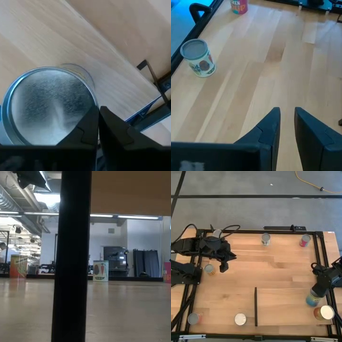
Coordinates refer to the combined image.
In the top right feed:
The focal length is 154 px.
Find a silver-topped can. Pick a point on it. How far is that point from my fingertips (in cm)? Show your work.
Where the fingertips would meet: at (286, 114), depth: about 11.0 cm
Silver-topped can: at (199, 58), depth: about 37.4 cm
Forward = object depth - fingertip depth = 37.4 - 11.0 = 26.4 cm
Right of the fingertips: about -18.9 cm
Down from the fingertips: about -9.0 cm
Distance = sqrt(forward^2 + right^2 + down^2) = sqrt(26.4^2 + (-18.9)^2 + (-9.0)^2) = 33.7 cm
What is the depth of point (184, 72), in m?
0.442
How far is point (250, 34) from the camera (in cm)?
53.0
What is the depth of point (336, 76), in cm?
45.7
